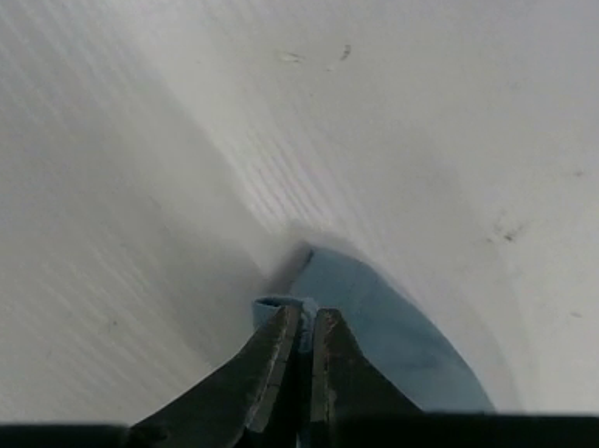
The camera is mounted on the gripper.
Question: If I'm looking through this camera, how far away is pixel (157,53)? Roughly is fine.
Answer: Around 6 inches

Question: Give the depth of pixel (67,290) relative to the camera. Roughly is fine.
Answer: Around 7 inches

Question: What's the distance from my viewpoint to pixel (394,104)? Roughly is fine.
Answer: Around 7 inches

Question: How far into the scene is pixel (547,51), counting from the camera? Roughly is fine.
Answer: Around 8 inches

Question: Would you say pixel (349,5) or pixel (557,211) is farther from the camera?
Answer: Pixel (557,211)

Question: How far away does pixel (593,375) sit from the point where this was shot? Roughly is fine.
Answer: Around 11 inches

